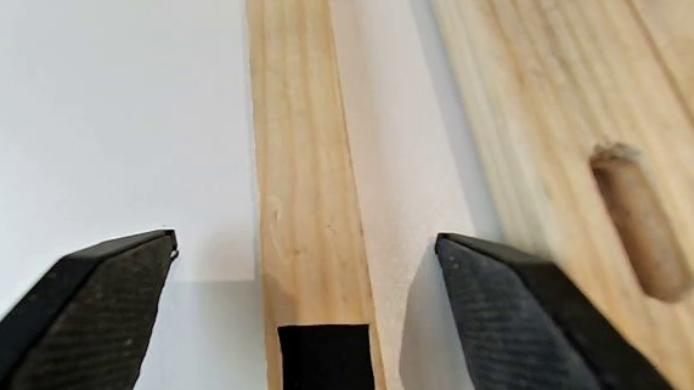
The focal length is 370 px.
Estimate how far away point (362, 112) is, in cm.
11.7
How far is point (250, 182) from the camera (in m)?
0.112
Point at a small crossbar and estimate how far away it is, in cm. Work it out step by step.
Pixel: (311, 236)
Endpoints: (256, 199), (358, 189)
Size in pixels = sqrt((358 - 256)^2 + (199 - 189)^2) = 102 px
Actual size ≈ 2.8 cm
Depth = focal length * actual size / size in pixels = 370 * 2.8 / 102 = 10.2 cm
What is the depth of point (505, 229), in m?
0.099
